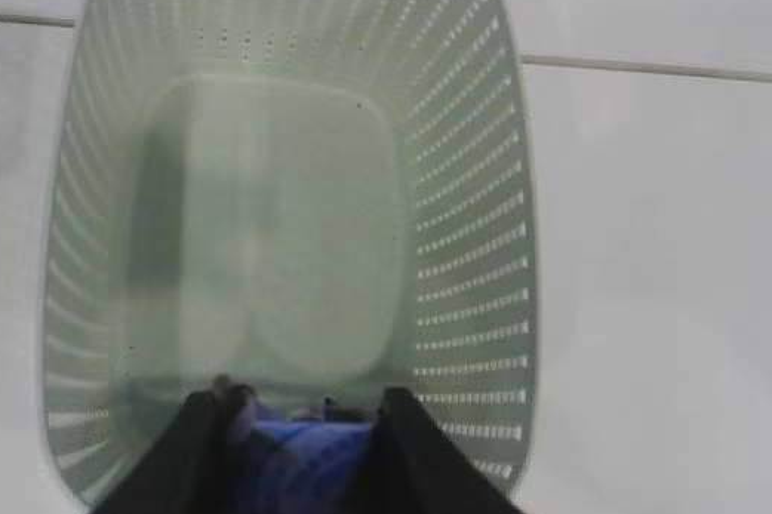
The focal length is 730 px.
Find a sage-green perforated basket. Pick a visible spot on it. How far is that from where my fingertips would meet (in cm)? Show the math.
Where the fingertips would meet: pixel (293, 411), depth ≈ 12.1 cm
Sage-green perforated basket: pixel (477, 228), depth ≈ 27.7 cm
Ahead = object depth − fingertip depth = 27.7 − 12.1 = 15.6 cm
Right of the fingertips ≈ 6.9 cm
Down from the fingertips ≈ -3.7 cm
Distance = √(ahead² + right² + down²) = √(15.6² + 6.9² + (-3.7)²) = 17.5 cm
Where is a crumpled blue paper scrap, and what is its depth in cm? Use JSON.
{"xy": [297, 504], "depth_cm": 9.9}
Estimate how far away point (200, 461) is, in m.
0.093
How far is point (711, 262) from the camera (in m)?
0.351
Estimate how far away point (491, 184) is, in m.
0.272
